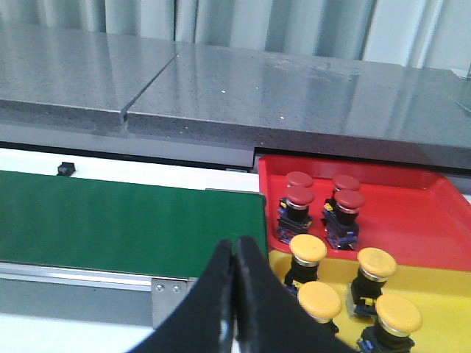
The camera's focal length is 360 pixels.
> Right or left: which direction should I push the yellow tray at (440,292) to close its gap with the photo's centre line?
Left.
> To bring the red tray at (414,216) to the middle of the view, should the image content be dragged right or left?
Left.
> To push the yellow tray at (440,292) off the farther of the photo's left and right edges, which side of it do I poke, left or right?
Right.
